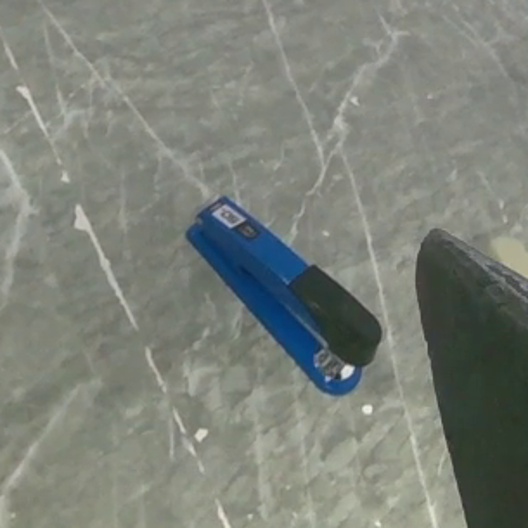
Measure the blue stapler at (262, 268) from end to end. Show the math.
Real size ≈ 14.5 cm
Edge pixels: (203, 209), (361, 367)
Size in pixels = √((361 - 203)² + (367 - 209)²) = 223 px
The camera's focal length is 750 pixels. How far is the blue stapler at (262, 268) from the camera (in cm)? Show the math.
Depth = focal length · real size / size in pixels = 750 · 14.5 / 223 = 48.8 cm
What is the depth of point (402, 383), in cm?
50.5
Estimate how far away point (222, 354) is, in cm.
48.8
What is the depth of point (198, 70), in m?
0.625
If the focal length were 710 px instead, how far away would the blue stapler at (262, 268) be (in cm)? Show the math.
Depth = focal length · real size / size in pixels = 710 · 14.5 / 223 = 46.2 cm
